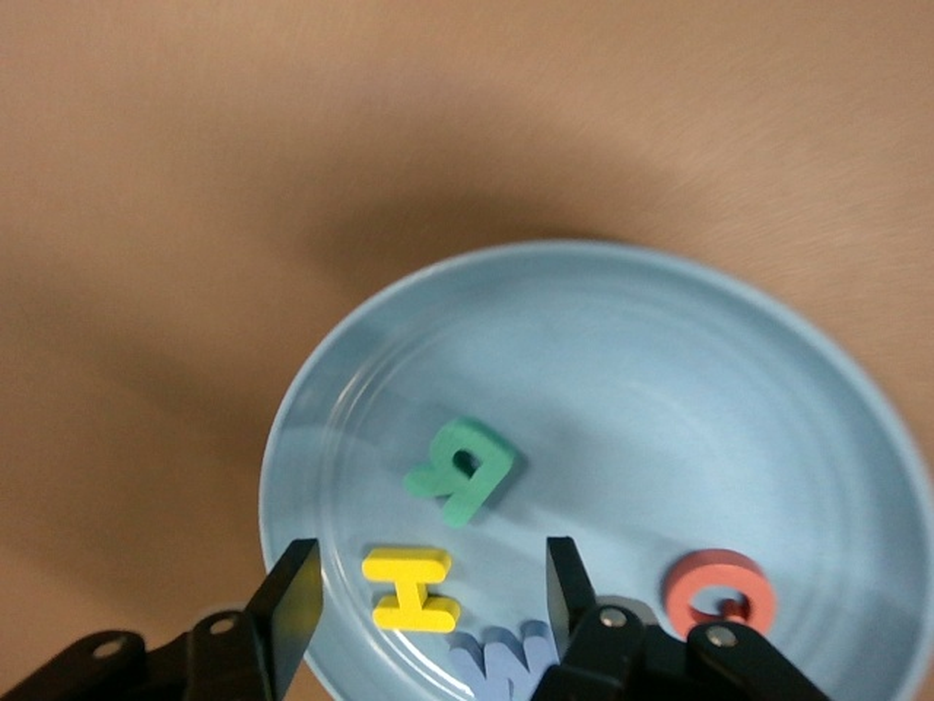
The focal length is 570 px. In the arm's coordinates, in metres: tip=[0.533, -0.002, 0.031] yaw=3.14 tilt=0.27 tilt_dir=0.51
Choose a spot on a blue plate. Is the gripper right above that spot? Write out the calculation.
Blue plate: pixel (682, 416)
Going straight down, the gripper lands at: (454, 515)
Offset right in the picture ≈ 0.070 m
Offset up in the picture ≈ 0.036 m
Picture right, in the arm's axes = (cos(yaw), sin(yaw)) = (cos(3.14), sin(3.14)) = (-1.000, 0.002)
Picture up, in the arm's axes = (-sin(yaw), cos(yaw)) = (-0.002, -1.000)
Move = offset right × picture right + offset up × picture up = 0.070 × (-1.000, 0.002) + 0.036 × (-0.002, -1.000) = (-0.070, -0.036) m
Goal = tip + move = (0.533, -0.002) + (-0.070, -0.036) = (0.463, -0.038) m
Distance to move = √((-0.070)² + (-0.036)²) = 0.079 m
Lined up (within 0.02 m)? 0.079 ≥ 0.02, so no
